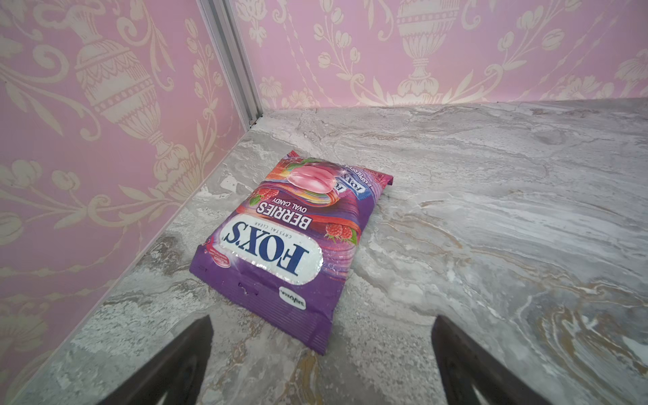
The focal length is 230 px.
Only counting the approach direction, the candy bag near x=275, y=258 is forward of the fingertip plane by 7.5 cm.
The left/right gap between the gripper fingers and the candy bag measures 3.3 cm left.
